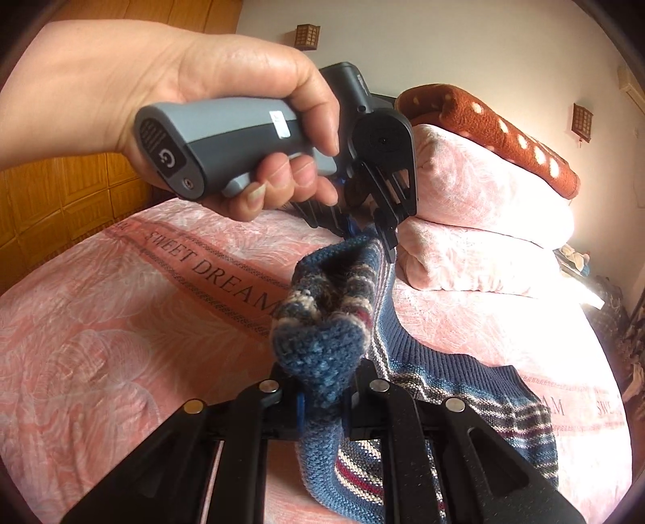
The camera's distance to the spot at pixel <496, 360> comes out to 36.6 cm.
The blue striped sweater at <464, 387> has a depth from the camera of 27.6 cm.
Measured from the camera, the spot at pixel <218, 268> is 47.0 cm away.
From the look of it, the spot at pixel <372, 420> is 6.9 cm from the camera.
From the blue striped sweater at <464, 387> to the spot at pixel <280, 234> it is 53.1 cm.
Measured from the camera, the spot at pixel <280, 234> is 62.6 cm away.
